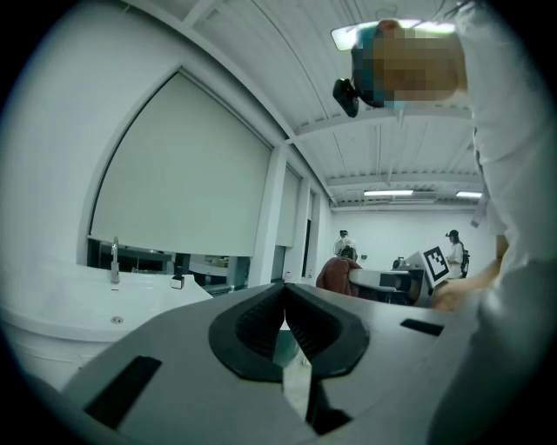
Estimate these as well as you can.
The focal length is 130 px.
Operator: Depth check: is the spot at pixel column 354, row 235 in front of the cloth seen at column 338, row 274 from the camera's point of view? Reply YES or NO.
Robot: NO
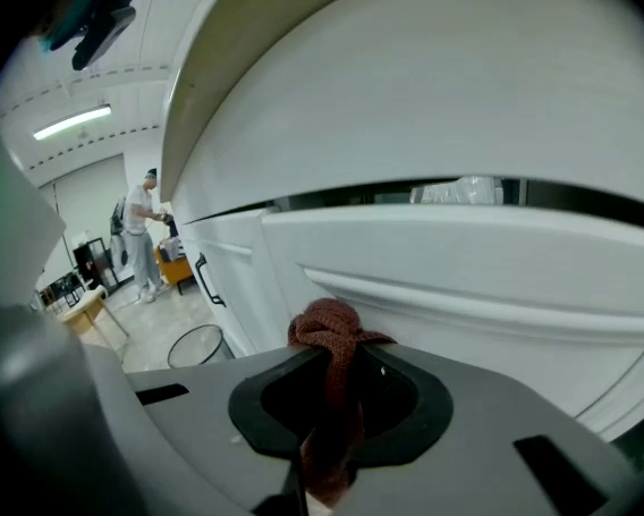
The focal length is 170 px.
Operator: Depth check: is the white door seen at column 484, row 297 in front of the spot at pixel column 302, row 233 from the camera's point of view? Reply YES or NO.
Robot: YES
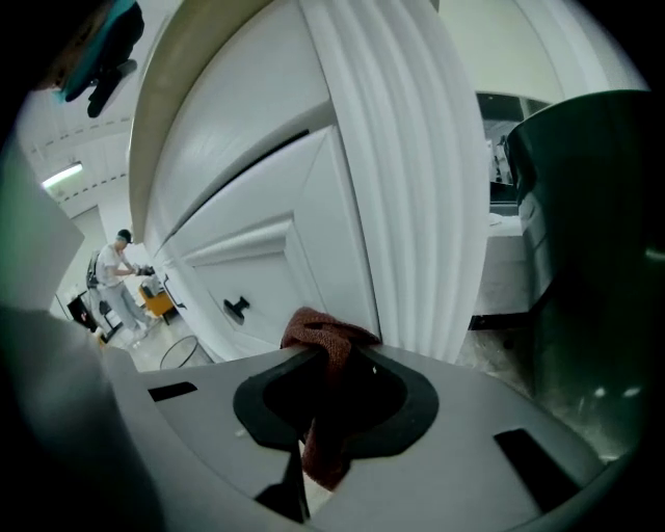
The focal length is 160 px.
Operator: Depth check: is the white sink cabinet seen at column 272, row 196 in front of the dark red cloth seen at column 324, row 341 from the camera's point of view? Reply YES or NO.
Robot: YES
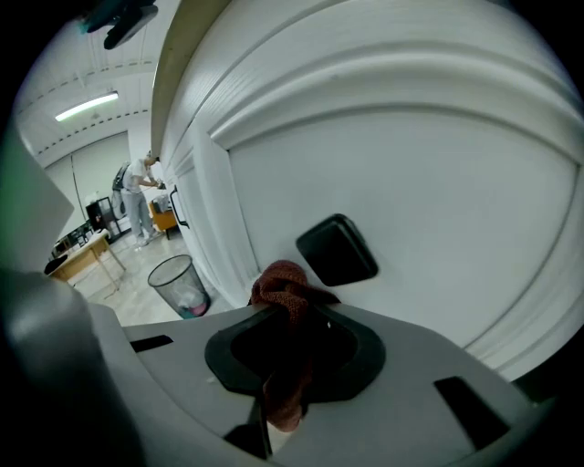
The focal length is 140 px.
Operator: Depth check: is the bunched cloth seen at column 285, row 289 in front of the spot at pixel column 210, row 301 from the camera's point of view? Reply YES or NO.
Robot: YES
